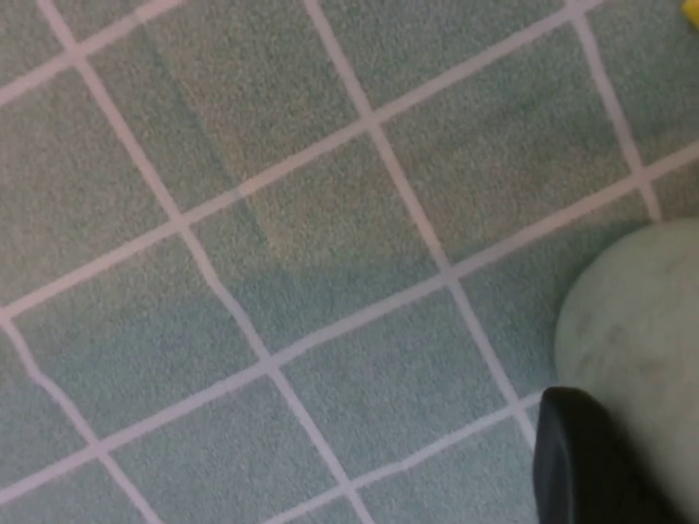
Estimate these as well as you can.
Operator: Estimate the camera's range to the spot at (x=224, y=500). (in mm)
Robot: Approximately 174 mm.
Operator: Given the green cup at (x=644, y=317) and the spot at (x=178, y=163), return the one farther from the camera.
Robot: The spot at (x=178, y=163).
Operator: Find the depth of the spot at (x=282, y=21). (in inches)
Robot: Approximately 6 in.
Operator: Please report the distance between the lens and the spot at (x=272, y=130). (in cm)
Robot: Approximately 15 cm.
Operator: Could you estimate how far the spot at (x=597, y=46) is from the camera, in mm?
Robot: Approximately 150 mm.
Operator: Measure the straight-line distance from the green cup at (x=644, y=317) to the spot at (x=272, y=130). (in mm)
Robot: Approximately 87 mm.
